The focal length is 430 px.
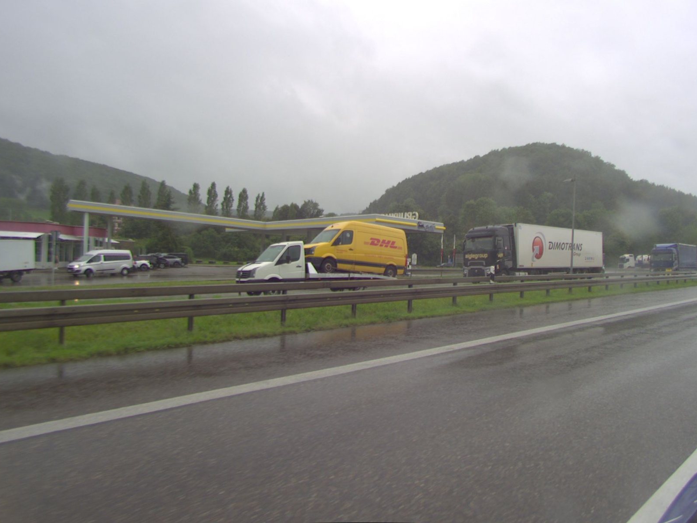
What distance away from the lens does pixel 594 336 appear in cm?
822

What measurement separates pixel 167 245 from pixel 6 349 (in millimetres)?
70610

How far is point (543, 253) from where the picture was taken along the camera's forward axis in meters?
30.0

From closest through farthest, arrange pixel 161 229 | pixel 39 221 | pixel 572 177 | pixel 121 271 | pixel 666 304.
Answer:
1. pixel 666 304
2. pixel 572 177
3. pixel 121 271
4. pixel 39 221
5. pixel 161 229

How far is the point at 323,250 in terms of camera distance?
18.8m

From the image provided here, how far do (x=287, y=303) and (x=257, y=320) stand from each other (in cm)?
215

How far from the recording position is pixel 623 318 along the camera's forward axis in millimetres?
10840

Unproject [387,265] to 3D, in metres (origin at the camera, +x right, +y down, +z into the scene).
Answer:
(1.87, 0.18, 20.78)

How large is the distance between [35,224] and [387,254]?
1600 inches

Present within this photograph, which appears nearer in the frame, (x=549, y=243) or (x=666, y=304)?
(x=666, y=304)

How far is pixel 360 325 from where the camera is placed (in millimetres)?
9699

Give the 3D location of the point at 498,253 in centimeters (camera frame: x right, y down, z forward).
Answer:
(938, -47, 2670)

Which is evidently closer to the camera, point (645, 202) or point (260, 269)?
point (645, 202)

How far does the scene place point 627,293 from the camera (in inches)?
751

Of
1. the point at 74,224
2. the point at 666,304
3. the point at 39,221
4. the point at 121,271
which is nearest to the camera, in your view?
the point at 666,304

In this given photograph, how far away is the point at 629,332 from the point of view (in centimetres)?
862

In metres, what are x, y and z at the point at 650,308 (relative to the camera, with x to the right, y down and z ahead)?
(9.56, 1.45, 13.37)

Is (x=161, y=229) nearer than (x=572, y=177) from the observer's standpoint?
No

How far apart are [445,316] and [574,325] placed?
3103 millimetres

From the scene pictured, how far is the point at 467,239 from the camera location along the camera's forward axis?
93.4 feet

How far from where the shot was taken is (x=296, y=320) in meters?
10.5

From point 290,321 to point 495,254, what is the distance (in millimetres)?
20236

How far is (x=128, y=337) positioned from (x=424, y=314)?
269 inches
